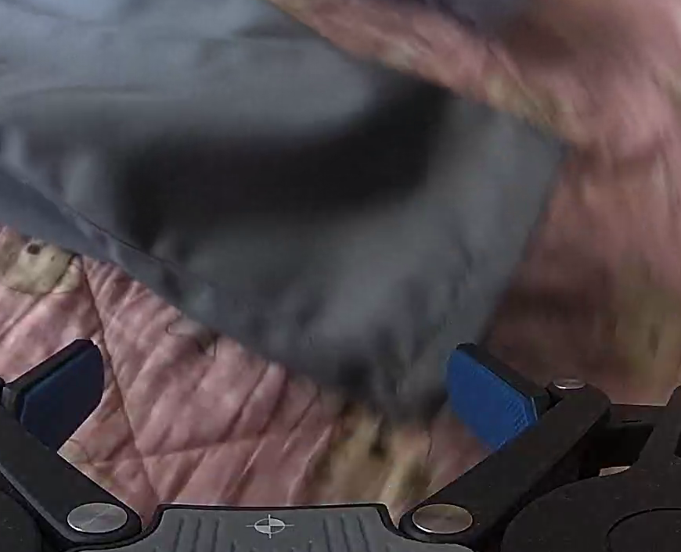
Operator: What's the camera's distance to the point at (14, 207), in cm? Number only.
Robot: 25.3
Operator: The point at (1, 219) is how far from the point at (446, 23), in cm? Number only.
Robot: 27.1
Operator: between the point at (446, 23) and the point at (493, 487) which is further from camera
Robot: point at (446, 23)
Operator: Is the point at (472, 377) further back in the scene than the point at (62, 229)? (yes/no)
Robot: no
